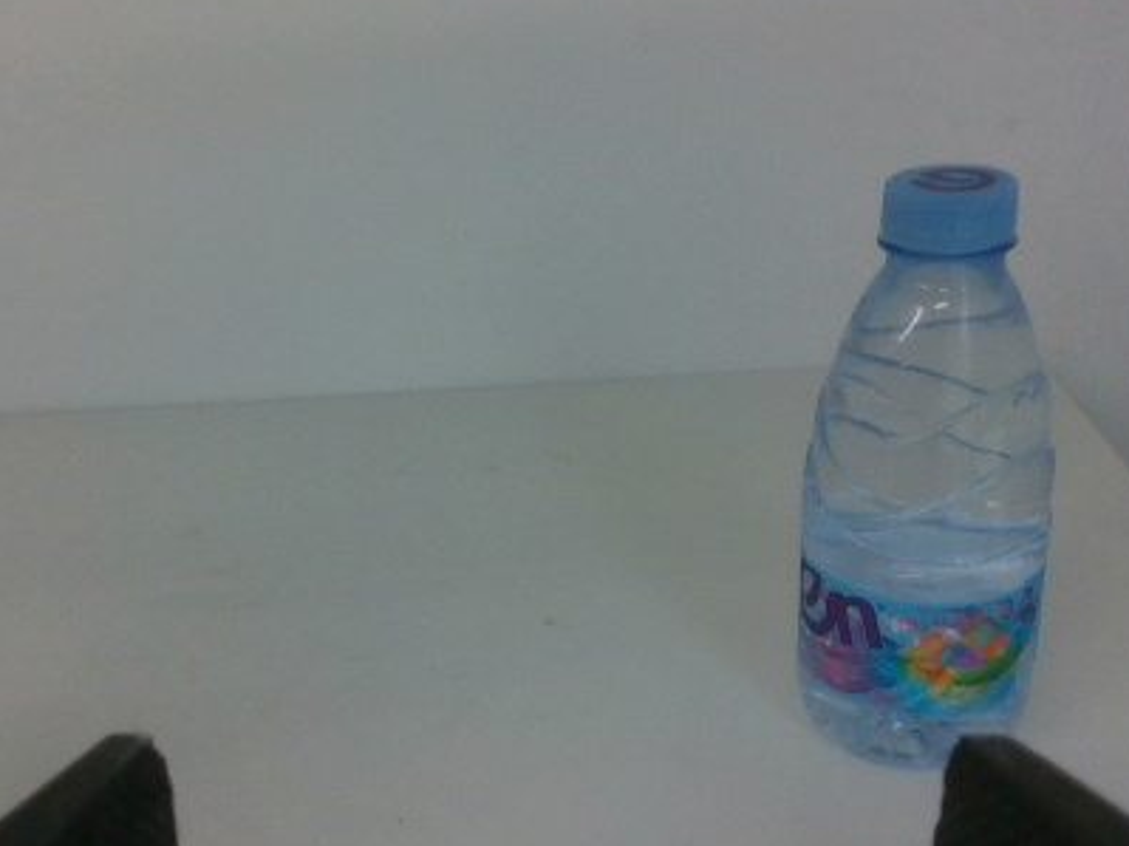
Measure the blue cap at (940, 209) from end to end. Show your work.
Actual span ≈ 3.1 cm
Edge pixels: (884, 209), (1014, 209)
Span in pixels = 1014 - 884 = 130 px
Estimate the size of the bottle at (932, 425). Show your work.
Actual span ≈ 16.9 cm
Edge pixels: (905, 765), (953, 164)
Span in pixels = √((953 - 905)² + (765 - 164)²) = 603 px
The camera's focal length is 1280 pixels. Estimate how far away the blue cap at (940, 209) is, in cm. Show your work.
Distance = focal length × actual span / span in pixels = 1280 × 3.1 / 130 = 30.5 cm
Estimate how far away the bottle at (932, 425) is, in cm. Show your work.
Distance = focal length × actual span / span in pixels = 1280 × 16.9 / 603 = 35.9 cm
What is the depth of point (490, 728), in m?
0.412
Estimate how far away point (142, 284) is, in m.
0.637
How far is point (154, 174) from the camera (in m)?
0.609
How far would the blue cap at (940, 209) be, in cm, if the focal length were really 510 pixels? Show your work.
Distance = focal length × actual span / span in pixels = 510 × 3.1 / 130 = 12.2 cm
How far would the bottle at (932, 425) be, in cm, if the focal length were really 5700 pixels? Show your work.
Distance = focal length × actual span / span in pixels = 5700 × 16.9 / 603 = 159.8 cm
